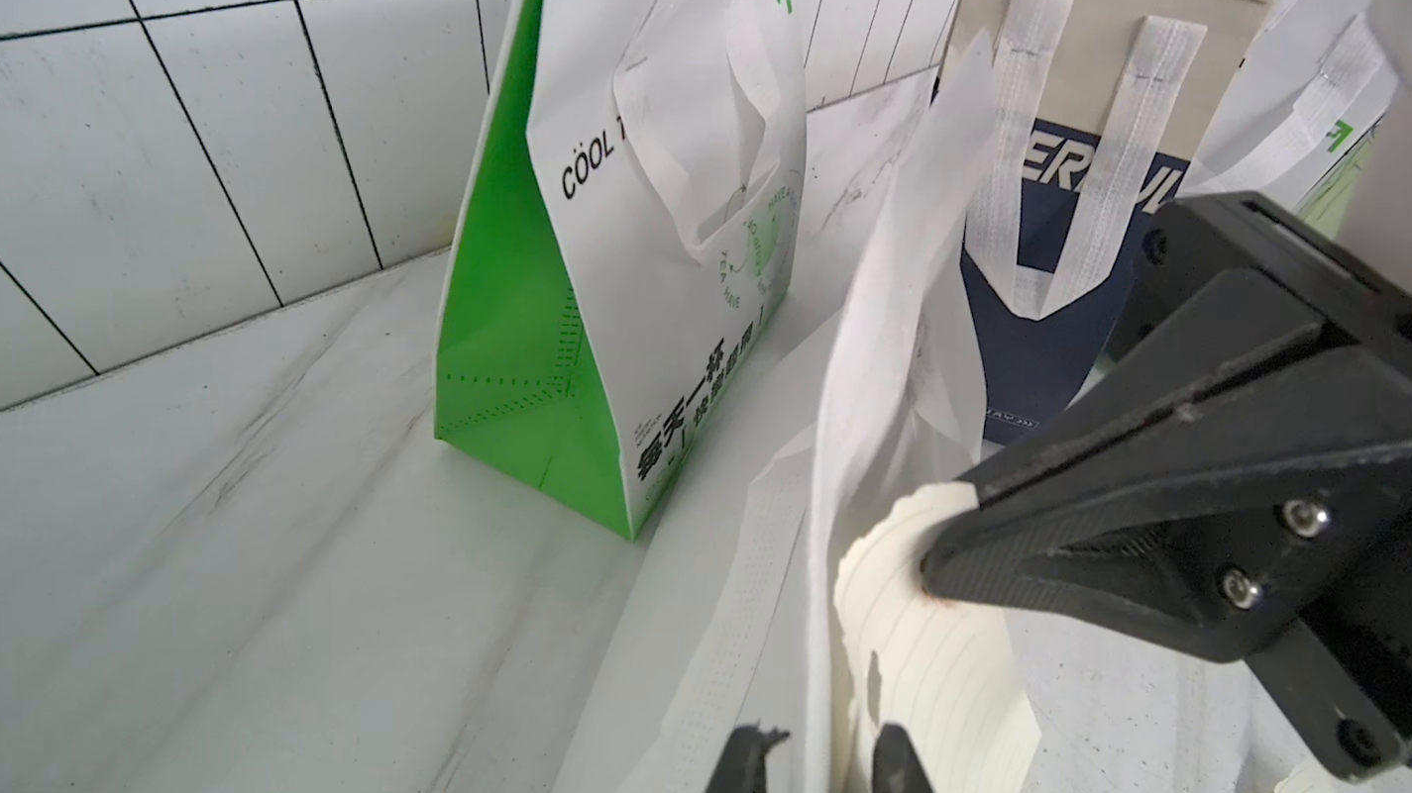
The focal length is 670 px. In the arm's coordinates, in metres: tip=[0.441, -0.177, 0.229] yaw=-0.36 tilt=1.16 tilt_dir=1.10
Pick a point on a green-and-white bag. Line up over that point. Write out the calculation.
Green-and-white bag: at (630, 212)
Where the gripper would land: (806, 755)
Error right in the image ≈ -0.047 m
Error up in the image ≈ 0.160 m
Image right, in the arm's axes = (cos(yaw), sin(yaw)) = (cos(-0.36), sin(-0.36)) = (0.936, -0.352)
Image up, in the arm's axes = (-sin(yaw), cos(yaw)) = (0.352, 0.936)
Move = error right · image right + error up · image up = -0.047 · (0.936, -0.352) + 0.160 · (0.352, 0.936) = (0.012, 0.166) m
New position = tip + move = (0.441, -0.177) + (0.012, 0.166) = (0.453, -0.011) m
Distance to move = √(0.012² + 0.166²) = 0.166 m
Lined up before the move (within 0.02 m)? 0.166 ≥ 0.02, so no
